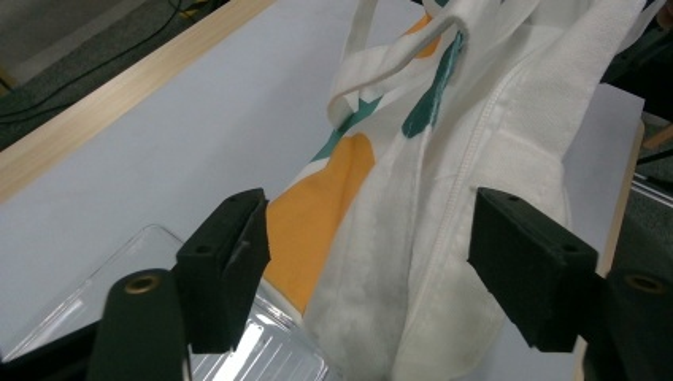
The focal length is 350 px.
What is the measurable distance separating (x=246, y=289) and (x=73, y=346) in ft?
0.113

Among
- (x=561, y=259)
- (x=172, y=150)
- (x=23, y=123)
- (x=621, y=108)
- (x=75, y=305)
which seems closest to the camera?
(x=561, y=259)

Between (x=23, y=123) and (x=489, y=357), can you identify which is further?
(x=23, y=123)

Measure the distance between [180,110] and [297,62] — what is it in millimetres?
154

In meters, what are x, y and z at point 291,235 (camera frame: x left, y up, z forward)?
(0.027, -0.026, 0.202)

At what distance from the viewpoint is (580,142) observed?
404 mm

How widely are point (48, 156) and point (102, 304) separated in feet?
0.622

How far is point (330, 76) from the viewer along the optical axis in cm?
42.6

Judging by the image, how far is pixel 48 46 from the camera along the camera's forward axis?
1329 mm

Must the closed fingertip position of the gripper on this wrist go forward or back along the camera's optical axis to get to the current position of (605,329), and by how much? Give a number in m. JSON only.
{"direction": "back", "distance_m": 0.052}

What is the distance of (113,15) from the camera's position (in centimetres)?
144.6

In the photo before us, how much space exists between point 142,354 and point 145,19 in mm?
1770

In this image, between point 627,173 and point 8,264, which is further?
point 627,173

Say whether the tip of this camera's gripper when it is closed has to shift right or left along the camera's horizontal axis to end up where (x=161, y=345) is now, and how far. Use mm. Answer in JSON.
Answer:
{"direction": "left", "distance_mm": 37}

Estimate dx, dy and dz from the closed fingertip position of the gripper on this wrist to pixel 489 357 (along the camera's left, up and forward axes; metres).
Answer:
(-0.116, -0.131, 0.169)

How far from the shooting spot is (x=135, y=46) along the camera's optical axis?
1.372 m

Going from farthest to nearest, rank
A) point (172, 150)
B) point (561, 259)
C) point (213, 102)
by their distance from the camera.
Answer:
point (213, 102) → point (172, 150) → point (561, 259)

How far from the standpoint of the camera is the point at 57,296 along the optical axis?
0.280 metres

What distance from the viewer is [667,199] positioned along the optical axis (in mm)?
1044

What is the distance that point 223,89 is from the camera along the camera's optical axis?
406 millimetres

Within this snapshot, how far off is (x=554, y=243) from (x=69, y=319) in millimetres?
341

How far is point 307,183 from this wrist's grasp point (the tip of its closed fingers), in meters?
0.115

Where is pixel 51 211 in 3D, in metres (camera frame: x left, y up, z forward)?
(0.265, -0.020, 0.317)

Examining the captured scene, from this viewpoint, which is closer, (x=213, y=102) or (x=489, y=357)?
(x=489, y=357)

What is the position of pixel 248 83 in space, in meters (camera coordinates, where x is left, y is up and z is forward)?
(0.107, 0.129, 0.414)

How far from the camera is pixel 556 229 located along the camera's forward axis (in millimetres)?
75

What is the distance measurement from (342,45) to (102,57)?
4.294 feet
